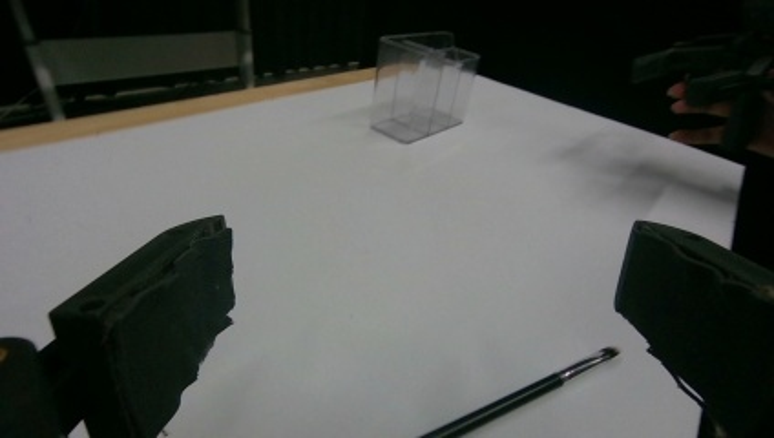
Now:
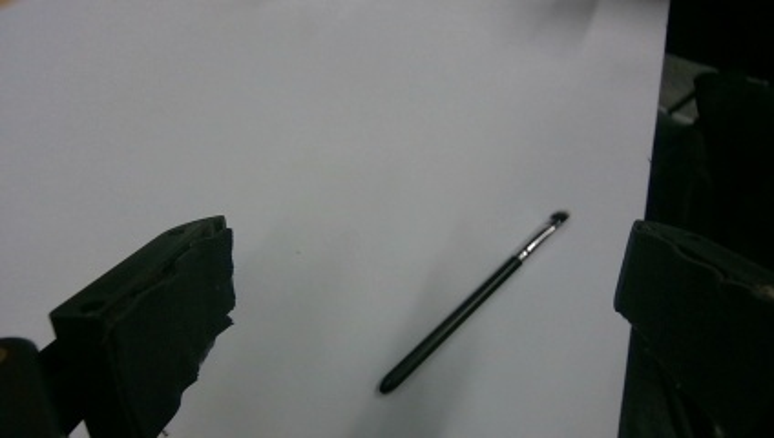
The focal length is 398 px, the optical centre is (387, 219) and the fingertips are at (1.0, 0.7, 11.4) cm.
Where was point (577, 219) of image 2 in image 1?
[629, 359]
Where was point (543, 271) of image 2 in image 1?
[586, 395]
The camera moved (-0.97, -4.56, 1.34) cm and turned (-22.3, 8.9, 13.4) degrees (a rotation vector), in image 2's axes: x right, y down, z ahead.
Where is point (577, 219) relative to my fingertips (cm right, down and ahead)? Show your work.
Match in image 1: (629, 359)
Lens distortion: small
With the camera's turn undone = (629, 359) rotated by (22.3, -8.9, -13.4) degrees = (551, 149)
Shift in y = 149 - 219 = -70 px
Pixels from centre = 149 - 219 = -70 px
Depth = (focal length * move down - pixels from centre * move ahead) / shift = (398 * (-4.56) - (-70) * 1.34) / (-70) = (-1814.88 - (-93.8)) / (-70) = -1721.08 / (-70) = 24.6 cm
Right of the camera: about 11.9 cm
Down from the camera: about 0.0 cm
Offset = (right, down, depth) - fingertips = (11.9, 0.0, 24.6) - (1.0, 0.7, 11.4) = (10.9, -0.7, 13.2) cm
Would the fingertips close on that exact spot? no
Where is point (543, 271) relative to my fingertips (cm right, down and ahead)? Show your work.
Match in image 1: (586, 395)
Lens distortion: small
With the camera's turn undone = (586, 395) rotated by (22.3, -8.9, -13.4) degrees = (517, 189)
Shift in y = 189 - 271 = -82 px
Pixels from centre = 189 - 219 = -30 px
Depth = (focal length * move down - pixels from centre * move ahead) / shift = (398 * (-4.56) - (-30) * 1.34) / (-82) = (-1814.88 - (-40.2)) / (-82) = -1774.68 / (-82) = 21.6 cm
Right of the camera = (x - centre x) * depth / focal length = (543 - 387) * 21.6 / 398 = 8.5 cm
Down from the camera = (y - centre y) * depth / focal length = (271 - 219) * 21.6 / 398 = 2.8 cm
Offset = (right, down, depth) - fingertips = (8.5, 2.8, 21.6) - (1.0, 0.7, 11.4) = (7.5, 2.1, 10.2) cm
Would the fingertips close on that exact spot? no
